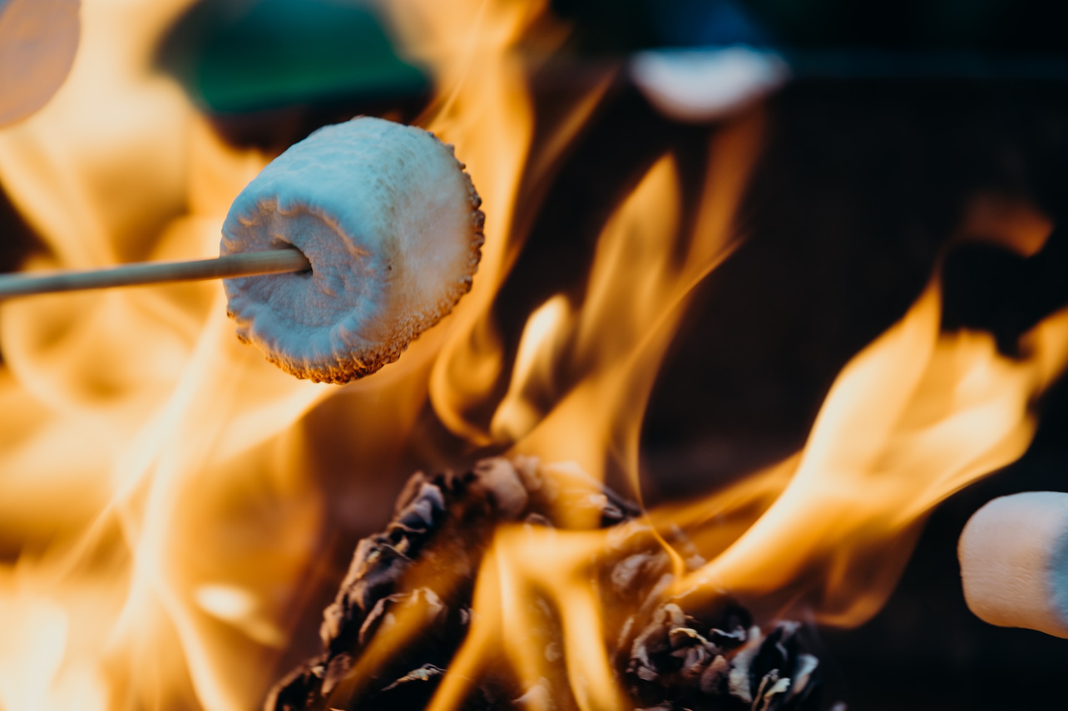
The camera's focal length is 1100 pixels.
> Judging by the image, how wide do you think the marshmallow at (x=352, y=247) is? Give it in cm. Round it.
3 cm
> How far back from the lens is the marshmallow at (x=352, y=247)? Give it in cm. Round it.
12 cm
